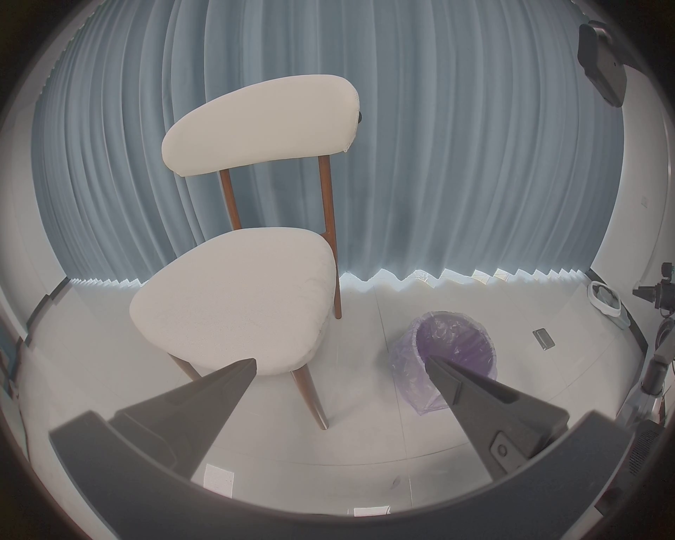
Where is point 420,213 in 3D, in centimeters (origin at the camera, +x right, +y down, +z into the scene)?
(34.4, -24.4, 70.0)

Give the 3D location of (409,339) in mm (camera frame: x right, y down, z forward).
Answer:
(180, 170, 428)

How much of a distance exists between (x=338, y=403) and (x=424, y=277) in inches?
31.01

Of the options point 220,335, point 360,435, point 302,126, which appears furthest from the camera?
point 360,435

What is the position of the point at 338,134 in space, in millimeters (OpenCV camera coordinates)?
(1, -252, 286)

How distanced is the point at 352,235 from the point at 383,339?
477 mm

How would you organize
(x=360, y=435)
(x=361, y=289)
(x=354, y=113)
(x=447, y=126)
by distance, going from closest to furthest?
(x=354, y=113), (x=360, y=435), (x=447, y=126), (x=361, y=289)

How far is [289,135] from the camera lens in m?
0.32

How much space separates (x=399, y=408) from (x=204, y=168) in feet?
2.88

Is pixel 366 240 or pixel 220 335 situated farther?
pixel 366 240

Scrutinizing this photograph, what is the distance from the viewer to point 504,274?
0.94 meters

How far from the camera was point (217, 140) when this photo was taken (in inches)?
12.42

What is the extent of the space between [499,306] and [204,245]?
127.7cm

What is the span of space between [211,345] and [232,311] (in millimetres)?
56

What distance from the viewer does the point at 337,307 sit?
0.73 m

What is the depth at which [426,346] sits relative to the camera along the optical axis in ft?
1.47

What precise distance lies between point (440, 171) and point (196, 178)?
3.315 ft

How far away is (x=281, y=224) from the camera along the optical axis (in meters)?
0.73

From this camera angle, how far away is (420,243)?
0.85 metres

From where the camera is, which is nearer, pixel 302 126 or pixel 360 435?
pixel 302 126

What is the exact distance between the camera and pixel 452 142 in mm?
578

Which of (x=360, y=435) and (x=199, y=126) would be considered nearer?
(x=199, y=126)

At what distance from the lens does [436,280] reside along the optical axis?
0.96 m
